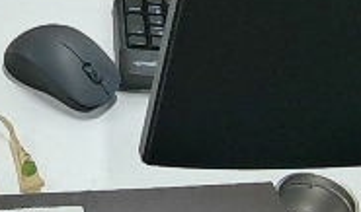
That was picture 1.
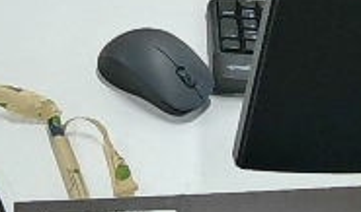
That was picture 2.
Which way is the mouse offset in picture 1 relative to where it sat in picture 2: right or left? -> left
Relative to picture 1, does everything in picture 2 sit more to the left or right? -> right
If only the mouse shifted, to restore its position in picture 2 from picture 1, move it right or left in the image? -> right
